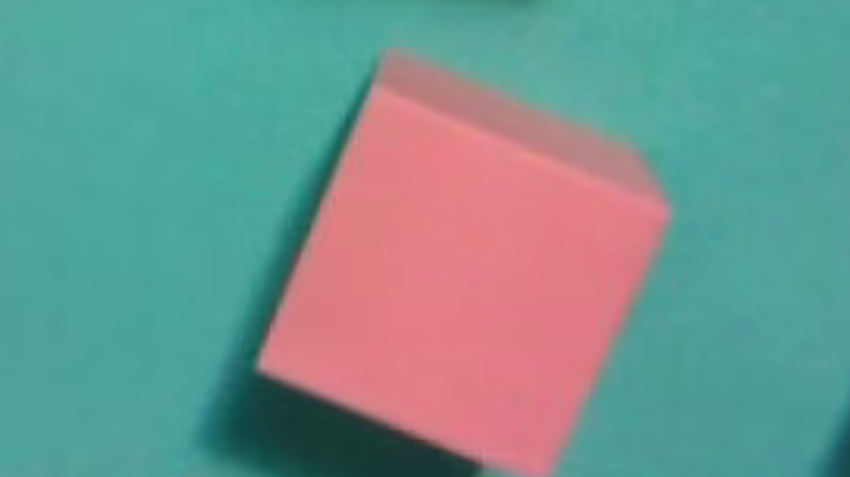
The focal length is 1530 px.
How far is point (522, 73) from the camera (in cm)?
16.8
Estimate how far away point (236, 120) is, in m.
0.170
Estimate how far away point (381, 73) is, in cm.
14.7
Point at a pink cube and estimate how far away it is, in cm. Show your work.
Pixel: (484, 243)
Endpoints: (322, 208), (617, 332)
Apparent size = √((617 − 322)² + (332 − 208)²) = 320 px
Physical size ≈ 3.0 cm
Depth = focal length × physical size / apparent size = 1530 × 3.0 / 320 = 14.3 cm
